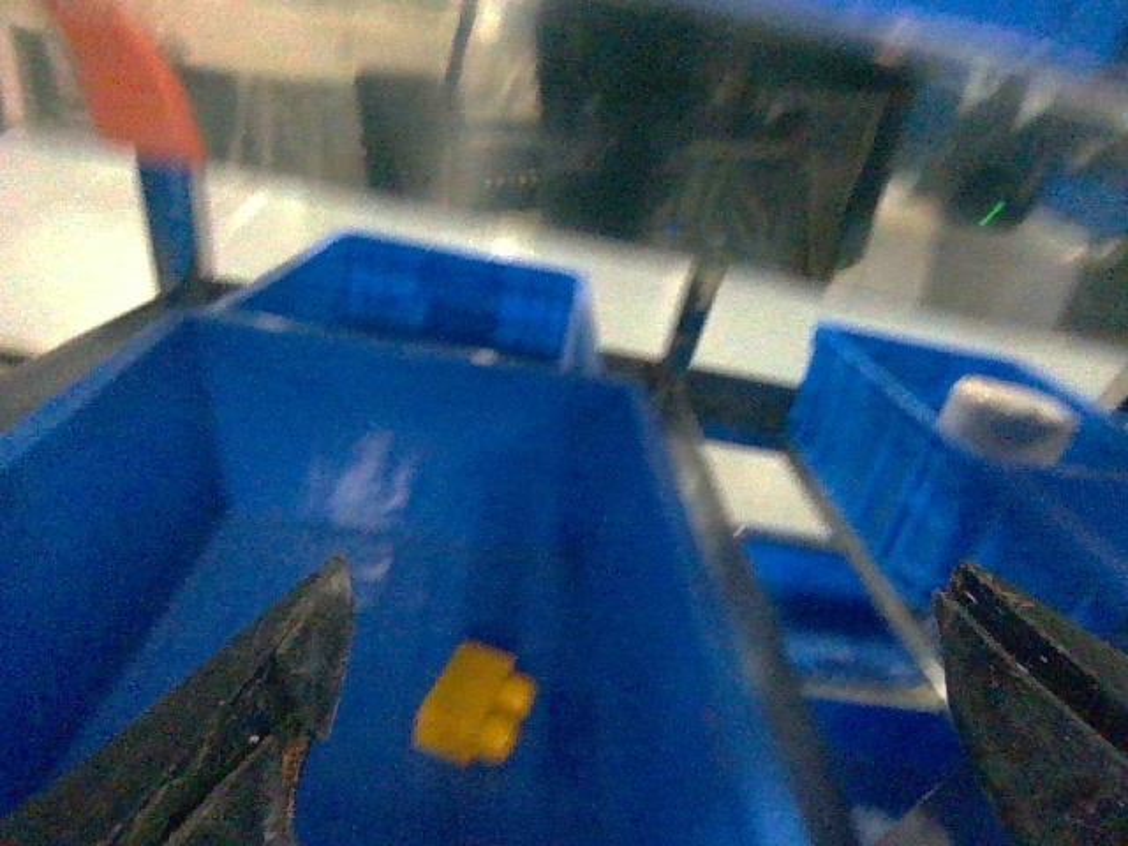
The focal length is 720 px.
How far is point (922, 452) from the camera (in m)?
0.704
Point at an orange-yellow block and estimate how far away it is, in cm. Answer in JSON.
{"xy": [473, 704], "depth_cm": 43.3}
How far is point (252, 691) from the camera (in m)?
0.075
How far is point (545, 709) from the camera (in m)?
0.478
